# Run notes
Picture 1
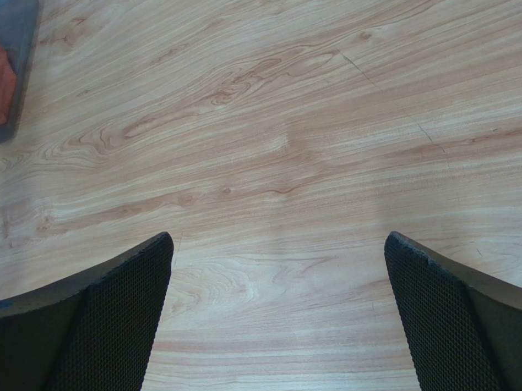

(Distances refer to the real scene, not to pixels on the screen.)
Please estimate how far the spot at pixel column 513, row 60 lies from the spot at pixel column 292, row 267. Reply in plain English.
It's about 8.7 in.
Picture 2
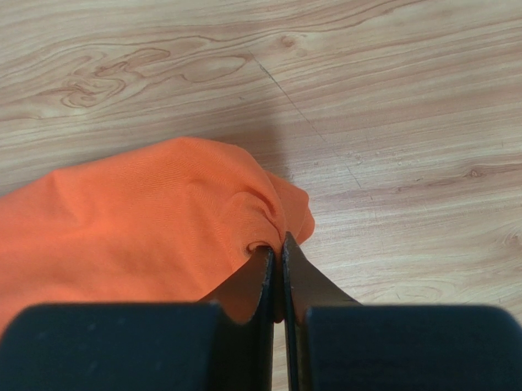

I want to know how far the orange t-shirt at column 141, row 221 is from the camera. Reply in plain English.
Around 9.8 in.
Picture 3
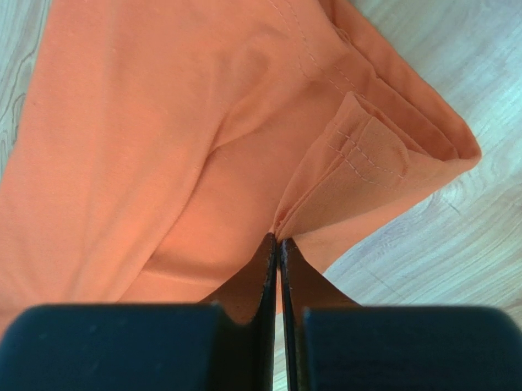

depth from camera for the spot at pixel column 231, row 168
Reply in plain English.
I'd estimate 8.3 in.
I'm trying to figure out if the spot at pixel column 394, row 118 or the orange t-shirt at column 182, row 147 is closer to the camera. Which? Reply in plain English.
Should be the spot at pixel column 394, row 118.
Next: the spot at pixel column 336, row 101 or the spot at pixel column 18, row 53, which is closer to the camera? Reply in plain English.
That would be the spot at pixel column 336, row 101.
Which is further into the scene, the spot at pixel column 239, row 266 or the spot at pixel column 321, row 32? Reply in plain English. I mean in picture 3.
That would be the spot at pixel column 239, row 266.
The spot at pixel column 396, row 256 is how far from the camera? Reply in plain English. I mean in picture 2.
Estimated at 9.8 in.
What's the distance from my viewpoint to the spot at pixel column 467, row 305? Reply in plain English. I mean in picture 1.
That's 3.2 in.
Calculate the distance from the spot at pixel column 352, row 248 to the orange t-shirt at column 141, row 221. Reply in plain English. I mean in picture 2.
Around 5.8 in.
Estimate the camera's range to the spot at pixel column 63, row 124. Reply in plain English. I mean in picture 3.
About 9.4 in from the camera.
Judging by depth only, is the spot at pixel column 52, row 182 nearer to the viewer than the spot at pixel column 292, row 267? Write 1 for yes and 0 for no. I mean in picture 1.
0
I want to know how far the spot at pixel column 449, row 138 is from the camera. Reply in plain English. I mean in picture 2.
Close to 9.4 in.
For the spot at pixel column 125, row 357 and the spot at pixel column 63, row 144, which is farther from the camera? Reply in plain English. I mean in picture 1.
The spot at pixel column 63, row 144.
